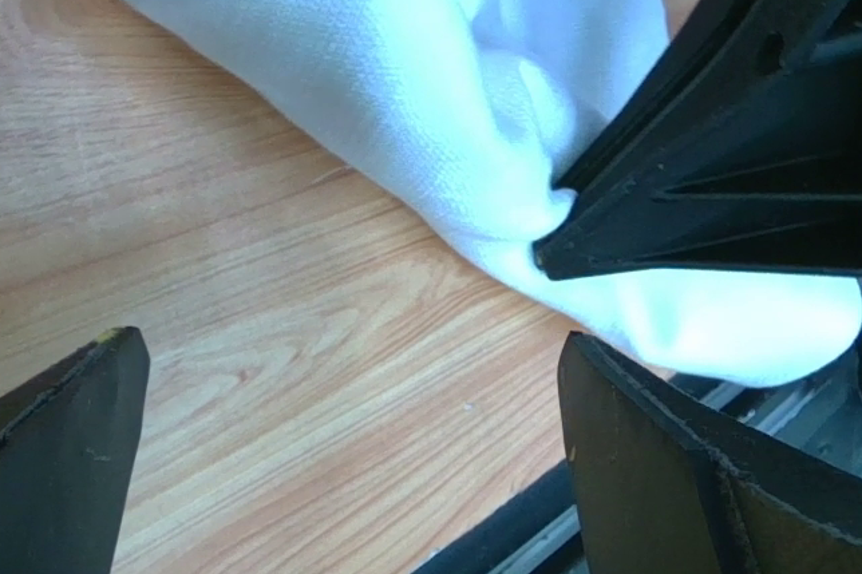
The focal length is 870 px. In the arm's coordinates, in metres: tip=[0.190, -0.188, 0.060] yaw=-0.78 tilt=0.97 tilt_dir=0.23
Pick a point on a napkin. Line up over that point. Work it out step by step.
Napkin: at (433, 15)
Where the gripper would land: (200, 308)
Gap right in the image ≈ 0.029 m
Gap up in the image ≈ 0.061 m
Image right, in the arm's axes = (cos(yaw), sin(yaw)) = (cos(-0.78), sin(-0.78)) = (0.711, -0.703)
Image up, in the arm's axes = (-sin(yaw), cos(yaw)) = (0.703, 0.711)
Move = gap right × image right + gap up × image up = 0.029 × (0.711, -0.703) + 0.061 × (0.703, 0.711) = (0.064, 0.023) m
New position = tip + move = (0.190, -0.188) + (0.064, 0.023) = (0.254, -0.165) m
Distance to move = √(0.064² + 0.023²) = 0.068 m
Lined up to begin with (within 0.02 m)? 0.068 ≥ 0.02, so no
